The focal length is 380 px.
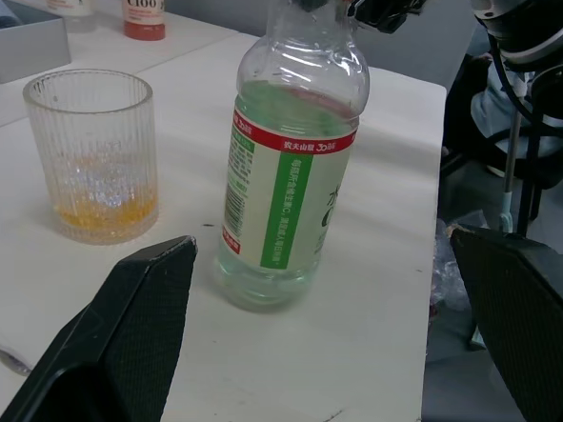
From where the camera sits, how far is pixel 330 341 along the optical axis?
212mm

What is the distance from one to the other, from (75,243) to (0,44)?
0.933 feet

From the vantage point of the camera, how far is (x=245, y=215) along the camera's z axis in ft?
0.624

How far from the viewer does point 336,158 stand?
0.574ft

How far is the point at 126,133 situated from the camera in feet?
0.692

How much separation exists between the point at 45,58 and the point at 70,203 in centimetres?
30.7

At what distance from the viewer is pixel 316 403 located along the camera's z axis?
0.183 meters

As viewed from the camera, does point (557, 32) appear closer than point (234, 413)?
No

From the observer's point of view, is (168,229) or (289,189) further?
(168,229)

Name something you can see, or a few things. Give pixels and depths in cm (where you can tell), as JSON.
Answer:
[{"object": "little yellow liquid", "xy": [97, 214], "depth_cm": 23.4}, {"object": "ribbed clear glass", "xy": [91, 150]}]

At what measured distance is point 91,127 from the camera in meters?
0.199

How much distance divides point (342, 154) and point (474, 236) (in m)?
0.096

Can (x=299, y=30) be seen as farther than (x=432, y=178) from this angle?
No

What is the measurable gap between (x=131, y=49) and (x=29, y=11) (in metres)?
0.127

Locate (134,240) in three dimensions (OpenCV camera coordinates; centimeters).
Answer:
(-9.9, 2.0, 25.4)

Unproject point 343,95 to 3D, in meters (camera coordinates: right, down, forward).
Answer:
(0.026, -0.049, 0.160)

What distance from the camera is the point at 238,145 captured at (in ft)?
0.574

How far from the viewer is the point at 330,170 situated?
17.6 centimetres
